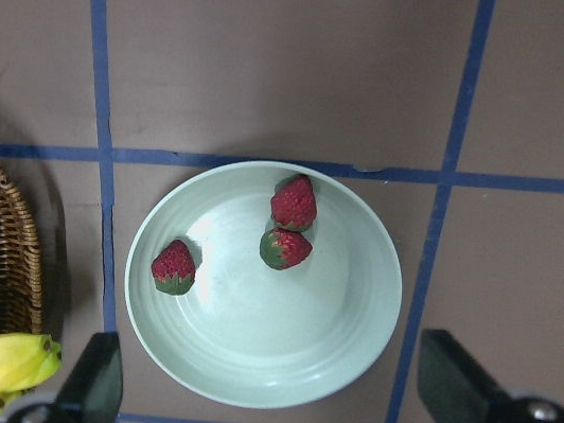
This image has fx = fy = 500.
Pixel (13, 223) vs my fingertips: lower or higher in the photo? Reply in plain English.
Pixel (13, 223) is higher in the photo.
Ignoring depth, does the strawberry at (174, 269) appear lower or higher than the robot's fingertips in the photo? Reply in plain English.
The strawberry at (174, 269) is higher in the photo.
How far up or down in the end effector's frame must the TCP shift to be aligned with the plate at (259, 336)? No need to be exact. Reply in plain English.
Go 10 cm down.
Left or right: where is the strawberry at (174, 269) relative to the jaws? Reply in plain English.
Left, no doubt.
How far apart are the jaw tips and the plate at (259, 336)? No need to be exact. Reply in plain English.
The plate is 23 cm away.
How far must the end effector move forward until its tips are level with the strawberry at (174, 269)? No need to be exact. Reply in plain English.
18 cm ahead.
